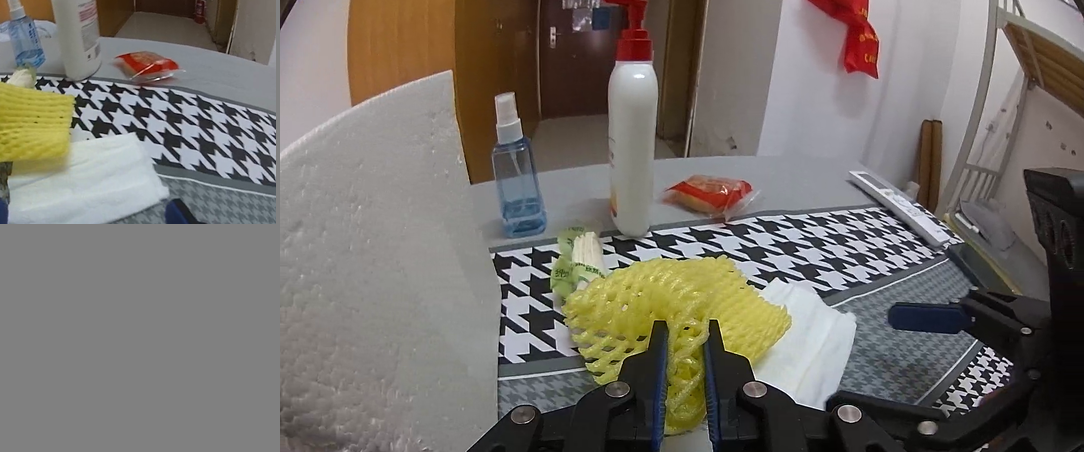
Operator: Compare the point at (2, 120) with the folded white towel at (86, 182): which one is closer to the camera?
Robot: The point at (2, 120).
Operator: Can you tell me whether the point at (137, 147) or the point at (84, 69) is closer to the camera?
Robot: The point at (137, 147).
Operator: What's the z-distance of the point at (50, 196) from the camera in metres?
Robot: 0.139 meters.
